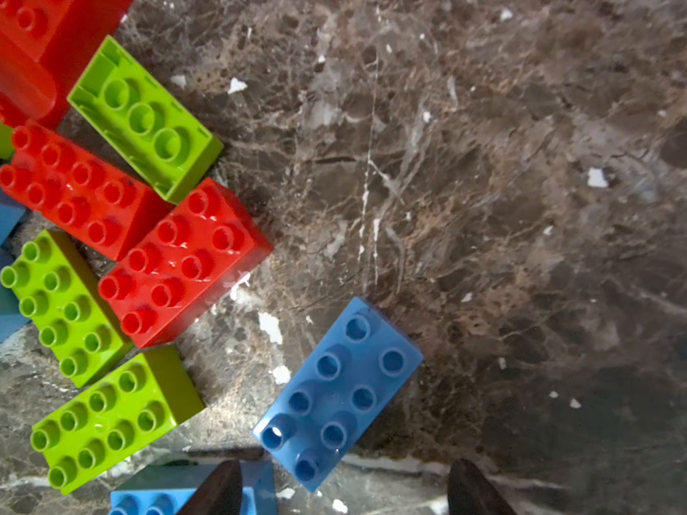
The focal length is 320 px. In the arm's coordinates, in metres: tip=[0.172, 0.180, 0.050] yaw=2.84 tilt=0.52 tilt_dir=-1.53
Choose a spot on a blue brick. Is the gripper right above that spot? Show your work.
Blue brick: pixel (336, 390)
Spot straight below the gripper: (348, 448)
Offset right in the image ≈ -0.005 m
Offset up in the image ≈ 0.018 m
Image right, in the arm's axes = (cos(yaw), sin(yaw)) = (cos(2.84), sin(2.84)) = (-0.955, 0.297)
Image up, in the arm's axes = (-sin(yaw), cos(yaw)) = (-0.297, -0.955)
Move = offset right * image right + offset up * image up = -0.005 * (-0.955, 0.297) + 0.018 * (-0.297, -0.955) = (-0.001, -0.019) m
New position = tip + move = (0.172, 0.180) + (-0.001, -0.019) = (0.171, 0.161) m
Length of the move = sqrt((-0.001)^2 + (-0.019)^2) = 0.019 m
Lined up (within 0.02 m)? 0.019 < 0.02, so yes
